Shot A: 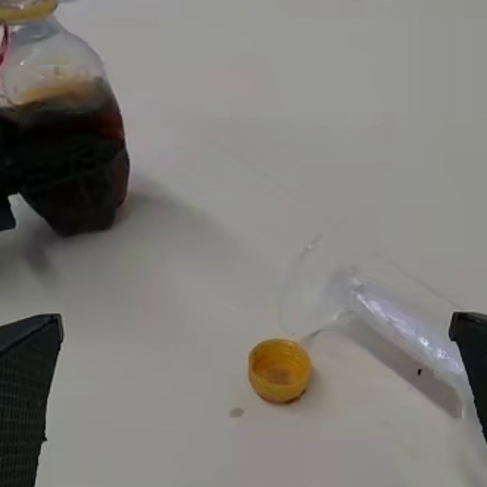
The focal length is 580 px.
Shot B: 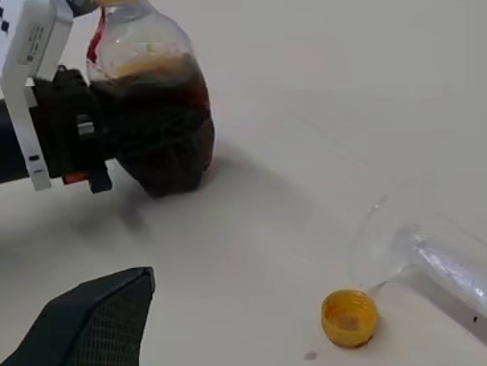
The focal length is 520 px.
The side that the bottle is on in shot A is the left.
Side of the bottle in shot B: left.
